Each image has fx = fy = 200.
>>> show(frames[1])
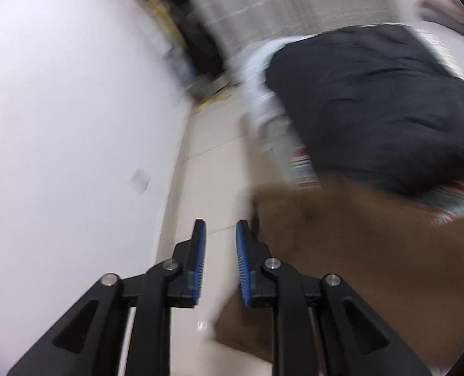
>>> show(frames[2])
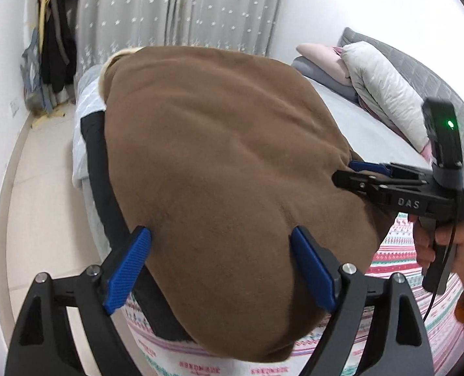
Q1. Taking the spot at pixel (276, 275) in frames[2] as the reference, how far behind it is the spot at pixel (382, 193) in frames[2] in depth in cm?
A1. around 4.2 cm

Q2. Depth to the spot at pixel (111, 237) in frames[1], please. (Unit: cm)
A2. around 62.0 cm

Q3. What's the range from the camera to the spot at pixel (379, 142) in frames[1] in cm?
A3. around 12.5 cm

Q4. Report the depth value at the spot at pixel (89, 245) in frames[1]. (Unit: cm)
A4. around 52.6 cm

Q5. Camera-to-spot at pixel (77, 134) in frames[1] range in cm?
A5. around 58.3 cm

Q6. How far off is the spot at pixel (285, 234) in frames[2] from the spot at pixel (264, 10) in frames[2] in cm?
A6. around 250.6 cm

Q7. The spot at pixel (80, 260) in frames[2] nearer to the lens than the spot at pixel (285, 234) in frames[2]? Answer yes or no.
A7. no

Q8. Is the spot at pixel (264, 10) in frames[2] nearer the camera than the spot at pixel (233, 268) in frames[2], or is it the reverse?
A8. the spot at pixel (233, 268) in frames[2]

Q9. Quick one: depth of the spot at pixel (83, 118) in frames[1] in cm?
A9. around 62.5 cm

